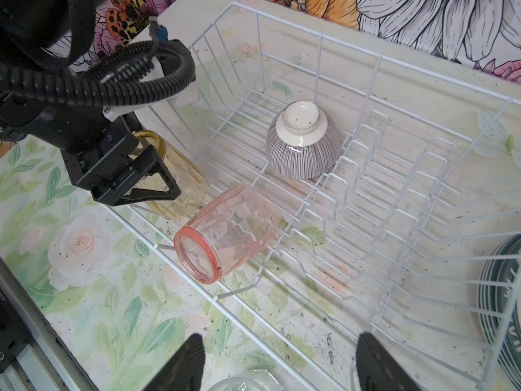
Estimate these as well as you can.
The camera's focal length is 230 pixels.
Sweeping right in the camera image, does the gripper travel toward or away from the pink tumbler? Away from
Which side of the pink tumbler is its near side to the gripper, right or left, as the camera sees it? Right
